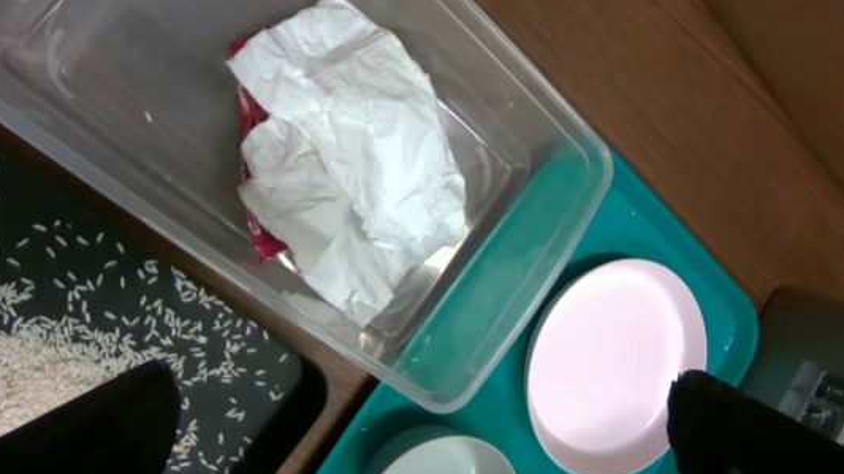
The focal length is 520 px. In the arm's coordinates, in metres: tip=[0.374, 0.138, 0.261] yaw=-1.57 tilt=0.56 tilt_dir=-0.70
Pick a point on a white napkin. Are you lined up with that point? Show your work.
White napkin: pixel (355, 192)
Going straight down, the gripper lands at: (284, 251)
Gap right in the picture ≈ 0.041 m
Gap up in the picture ≈ 0.034 m
Picture right, in the arm's axes = (cos(yaw), sin(yaw)) = (cos(-1.57), sin(-1.57)) = (0.001, -1.000)
Picture up, in the arm's axes = (-sin(yaw), cos(yaw)) = (1.000, 0.001)
Move = gap right × picture right + gap up × picture up = 0.041 × (0.001, -1.000) + 0.034 × (1.000, 0.001) = (0.034, -0.041) m
New position = tip + move = (0.374, 0.138) + (0.034, -0.041) = (0.408, 0.097) m
Distance to move = √(0.034² + (-0.041)²) = 0.053 m
Lined up (within 0.02 m)? 0.053 ≥ 0.02, so no
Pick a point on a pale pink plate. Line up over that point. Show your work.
Pale pink plate: pixel (619, 338)
Going straight down, the gripper lands at: (284, 251)
Gap right in the picture ≈ 0.285 m
Gap up in the picture ≈ -0.092 m
Picture right, in the arm's axes = (cos(yaw), sin(yaw)) = (cos(-1.57), sin(-1.57)) = (0.001, -1.000)
Picture up, in the arm's axes = (-sin(yaw), cos(yaw)) = (1.000, 0.001)
Move = gap right × picture right + gap up × picture up = 0.285 × (0.001, -1.000) + (-0.092) × (1.000, 0.001) = (-0.092, -0.285) m
New position = tip + move = (0.374, 0.138) + (-0.092, -0.285) = (0.282, -0.147) m
Distance to move = √((-0.092)² + (-0.285)²) = 0.299 m
Lined up to begin with (within 0.02 m)? 0.299 ≥ 0.02, so no
